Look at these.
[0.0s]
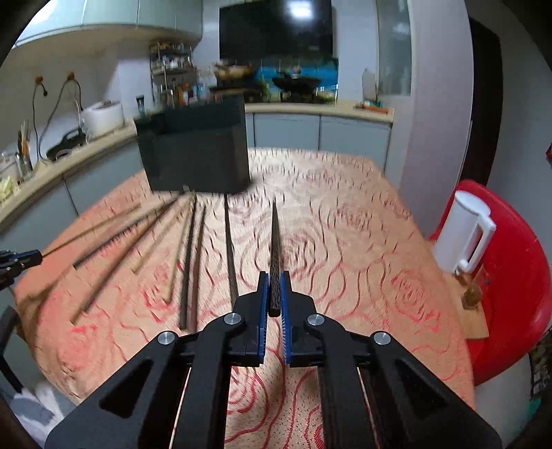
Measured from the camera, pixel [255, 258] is 24 cm away.
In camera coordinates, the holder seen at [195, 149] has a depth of 32 cm.
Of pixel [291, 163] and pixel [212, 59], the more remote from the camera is pixel [212, 59].
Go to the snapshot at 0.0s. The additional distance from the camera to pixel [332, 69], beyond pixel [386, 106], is 26 cm.
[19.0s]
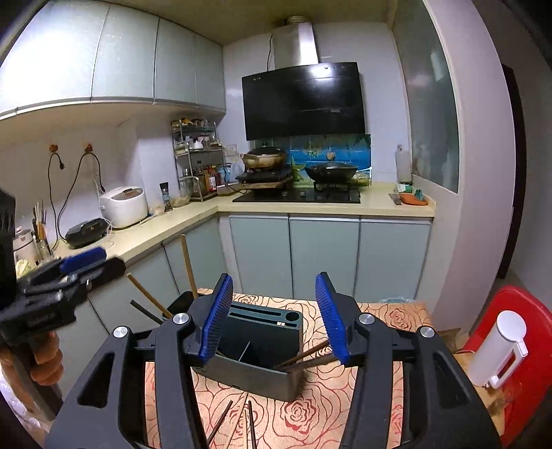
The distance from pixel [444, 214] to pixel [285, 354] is 87 cm.
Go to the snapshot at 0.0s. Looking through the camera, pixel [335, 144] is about 105 cm away.
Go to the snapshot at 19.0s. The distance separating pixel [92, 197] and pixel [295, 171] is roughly 146 cm.
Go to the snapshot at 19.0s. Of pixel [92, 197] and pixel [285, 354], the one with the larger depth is pixel [92, 197].
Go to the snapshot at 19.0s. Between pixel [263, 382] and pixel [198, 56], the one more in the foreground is pixel [263, 382].
